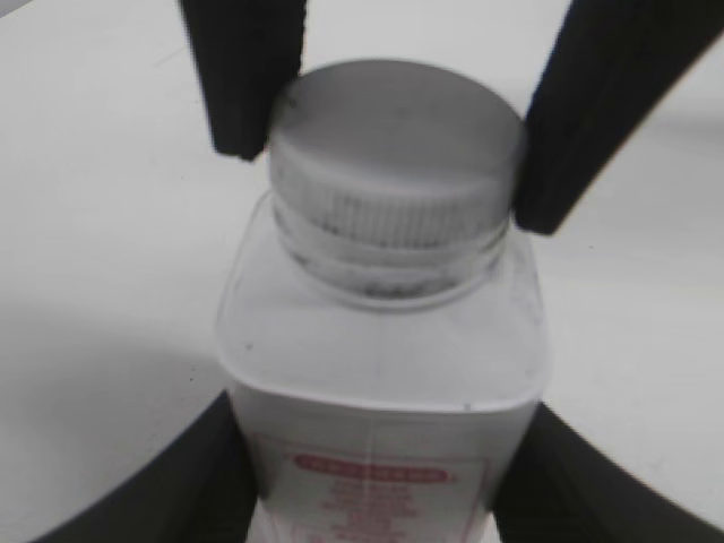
Q1. Next, the distance between the spot at pixel x=627, y=265 and the spot at pixel x=203, y=460. Measure in millimetres. Format: JSON
A1. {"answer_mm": 180}

Q2. Compute the depth difference, the spot at pixel x=589, y=329 minus the spot at pixel x=203, y=460. Measure in millimetres. Format: JSON
A2. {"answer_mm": 104}

Q3. Is the spot at pixel x=260, y=472 at a shallower depth than the spot at pixel x=610, y=345? Format: JSON
A3. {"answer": true}

Q4. Which is closest to the camera between the spot at pixel x=627, y=265 and the spot at pixel x=638, y=358? Format: JSON
A4. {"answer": "spot at pixel x=638, y=358"}

Q5. what is distance of the spot at pixel x=588, y=309 to the camera
Measure in millimetres. Format: JSON
A5. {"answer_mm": 195}

